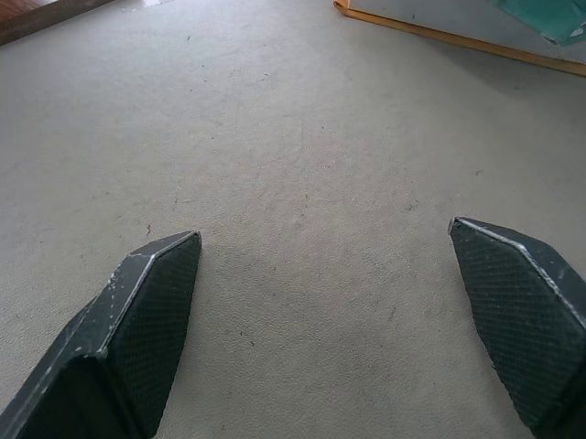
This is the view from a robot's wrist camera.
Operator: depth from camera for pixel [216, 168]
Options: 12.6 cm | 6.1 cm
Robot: 12.6 cm
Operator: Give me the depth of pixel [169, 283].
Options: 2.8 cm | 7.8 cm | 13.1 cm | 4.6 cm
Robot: 7.8 cm
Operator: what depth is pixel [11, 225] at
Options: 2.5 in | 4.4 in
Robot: 4.4 in
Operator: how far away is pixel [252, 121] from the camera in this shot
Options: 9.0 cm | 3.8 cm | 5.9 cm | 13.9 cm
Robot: 13.9 cm
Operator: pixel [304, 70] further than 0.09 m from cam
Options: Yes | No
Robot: Yes
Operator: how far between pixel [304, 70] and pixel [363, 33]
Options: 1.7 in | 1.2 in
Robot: 1.7 in
